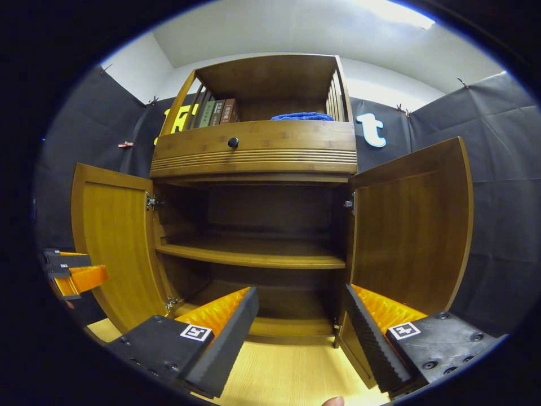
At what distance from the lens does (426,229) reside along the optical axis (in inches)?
5.64

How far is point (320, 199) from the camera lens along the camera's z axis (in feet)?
2.416

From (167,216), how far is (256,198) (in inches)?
15.15

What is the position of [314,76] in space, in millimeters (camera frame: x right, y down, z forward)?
(154, -612, 572)

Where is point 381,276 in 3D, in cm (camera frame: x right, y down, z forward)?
(17.5, 13.7, 22.9)

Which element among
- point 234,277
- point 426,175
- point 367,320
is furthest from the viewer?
point 234,277

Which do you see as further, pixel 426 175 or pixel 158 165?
pixel 158 165

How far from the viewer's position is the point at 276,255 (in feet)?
1.521

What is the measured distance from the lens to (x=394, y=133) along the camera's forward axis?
3.102 feet

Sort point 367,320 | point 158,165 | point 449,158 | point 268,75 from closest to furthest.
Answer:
1. point 367,320
2. point 449,158
3. point 158,165
4. point 268,75

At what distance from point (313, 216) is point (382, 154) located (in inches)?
27.19

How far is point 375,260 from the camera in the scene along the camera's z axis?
25.9 centimetres

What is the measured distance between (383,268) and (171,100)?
57.51 inches

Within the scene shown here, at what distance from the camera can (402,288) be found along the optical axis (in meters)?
0.167

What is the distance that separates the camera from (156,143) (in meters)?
0.429

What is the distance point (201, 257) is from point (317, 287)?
1.938 feet

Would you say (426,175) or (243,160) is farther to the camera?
(243,160)

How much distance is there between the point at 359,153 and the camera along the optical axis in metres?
0.944

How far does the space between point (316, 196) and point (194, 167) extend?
1.671 feet

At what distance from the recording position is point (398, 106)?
37.75 inches

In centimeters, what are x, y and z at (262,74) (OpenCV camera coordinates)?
(-6.2, -60.9, 58.0)

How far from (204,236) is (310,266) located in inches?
17.87

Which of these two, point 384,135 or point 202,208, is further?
point 384,135
